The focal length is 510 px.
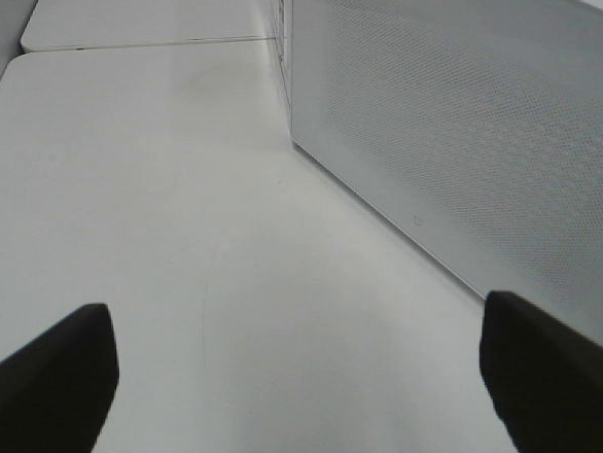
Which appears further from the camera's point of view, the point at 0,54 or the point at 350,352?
the point at 0,54

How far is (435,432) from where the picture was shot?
0.360 m

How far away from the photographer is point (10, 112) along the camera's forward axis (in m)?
0.586

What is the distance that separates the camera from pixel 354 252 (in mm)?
460

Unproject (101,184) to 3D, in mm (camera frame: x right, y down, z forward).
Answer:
(-203, -42, 512)

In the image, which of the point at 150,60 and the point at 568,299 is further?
the point at 150,60

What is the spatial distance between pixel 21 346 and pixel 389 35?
1.190 feet

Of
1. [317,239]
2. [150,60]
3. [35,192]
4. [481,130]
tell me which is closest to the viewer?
[481,130]

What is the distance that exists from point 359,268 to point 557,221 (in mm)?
170

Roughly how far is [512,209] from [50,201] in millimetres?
416

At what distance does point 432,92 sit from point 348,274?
0.560 ft

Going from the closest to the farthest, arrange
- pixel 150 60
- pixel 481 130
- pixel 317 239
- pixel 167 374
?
1. pixel 481 130
2. pixel 167 374
3. pixel 317 239
4. pixel 150 60

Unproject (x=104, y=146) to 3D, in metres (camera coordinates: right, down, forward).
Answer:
(-0.215, -0.087, 0.549)

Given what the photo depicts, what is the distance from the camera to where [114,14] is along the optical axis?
0.738 meters

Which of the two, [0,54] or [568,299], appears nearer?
[568,299]

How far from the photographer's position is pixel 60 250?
457 mm

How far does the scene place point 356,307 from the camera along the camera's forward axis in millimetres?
423

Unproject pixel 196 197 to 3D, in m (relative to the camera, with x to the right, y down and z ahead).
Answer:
(-0.105, -0.029, 0.501)

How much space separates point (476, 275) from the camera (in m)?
0.413

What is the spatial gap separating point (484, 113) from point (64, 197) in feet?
1.292

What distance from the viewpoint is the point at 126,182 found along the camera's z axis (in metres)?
0.514

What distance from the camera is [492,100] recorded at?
31.8cm

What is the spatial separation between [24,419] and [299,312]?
1.115 ft
